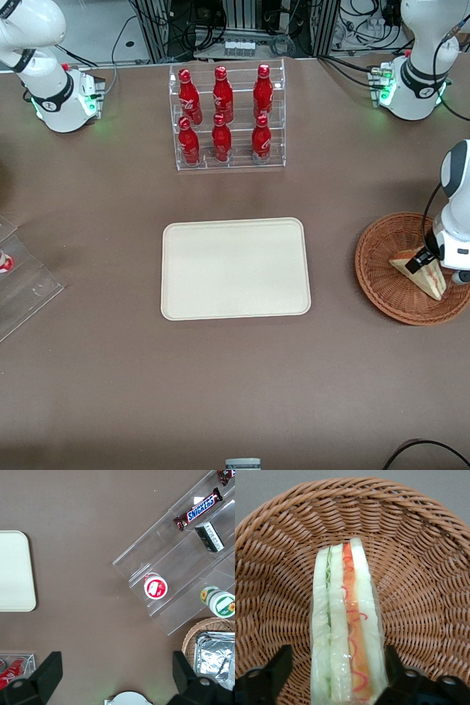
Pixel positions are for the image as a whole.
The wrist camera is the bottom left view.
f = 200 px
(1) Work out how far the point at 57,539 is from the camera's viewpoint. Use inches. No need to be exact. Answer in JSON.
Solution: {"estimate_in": 23}
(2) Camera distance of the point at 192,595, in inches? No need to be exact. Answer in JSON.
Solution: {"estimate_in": 22}
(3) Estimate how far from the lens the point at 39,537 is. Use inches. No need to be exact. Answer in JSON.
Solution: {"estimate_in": 23}
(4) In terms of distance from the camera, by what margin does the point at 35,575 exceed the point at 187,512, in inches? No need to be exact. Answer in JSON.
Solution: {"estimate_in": 6}
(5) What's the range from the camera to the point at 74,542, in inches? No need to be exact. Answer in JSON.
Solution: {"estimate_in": 23}
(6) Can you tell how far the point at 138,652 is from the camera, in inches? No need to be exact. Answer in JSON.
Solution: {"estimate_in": 26}
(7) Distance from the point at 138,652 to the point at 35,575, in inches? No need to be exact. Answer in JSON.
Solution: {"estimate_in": 16}
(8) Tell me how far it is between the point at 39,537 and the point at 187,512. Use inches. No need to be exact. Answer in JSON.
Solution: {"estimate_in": 17}
